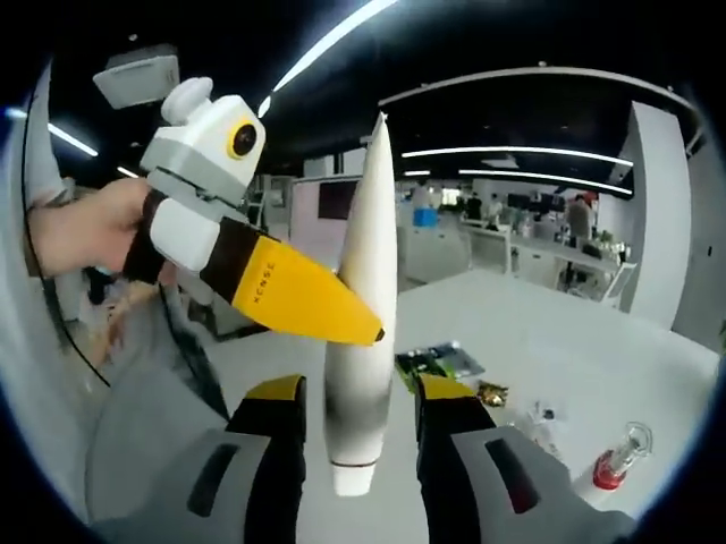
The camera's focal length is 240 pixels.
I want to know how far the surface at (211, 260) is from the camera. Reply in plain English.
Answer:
From the look of it, the surface at (211, 260) is 0.074 metres from the camera.
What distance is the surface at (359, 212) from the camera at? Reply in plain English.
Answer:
The surface at (359, 212) has a depth from the camera of 0.091 metres.
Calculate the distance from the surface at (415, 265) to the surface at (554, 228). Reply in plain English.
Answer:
The distance from the surface at (415, 265) to the surface at (554, 228) is 2.731 metres.
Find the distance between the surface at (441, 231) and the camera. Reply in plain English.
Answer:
The distance between the lens and the surface at (441, 231) is 2.685 metres.
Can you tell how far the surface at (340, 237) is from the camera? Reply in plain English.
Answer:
Looking through the camera, the surface at (340, 237) is about 0.705 metres away.
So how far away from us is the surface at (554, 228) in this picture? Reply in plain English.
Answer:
The surface at (554, 228) is at a depth of 3.107 metres.
